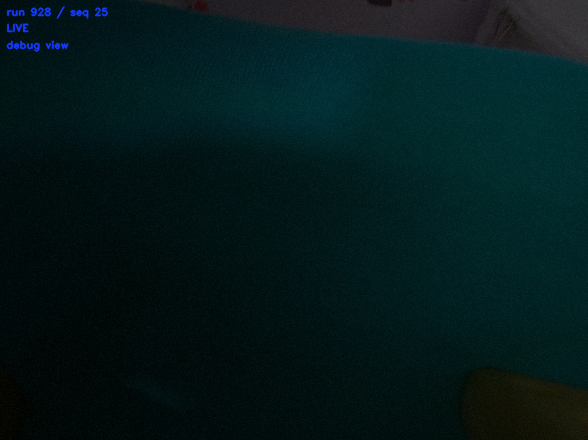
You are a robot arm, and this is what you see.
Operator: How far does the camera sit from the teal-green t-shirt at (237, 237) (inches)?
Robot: Looks like 3 in.
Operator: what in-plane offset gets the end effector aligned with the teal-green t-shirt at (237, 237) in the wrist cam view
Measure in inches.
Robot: 0 in to the left and 1 in up should do it.
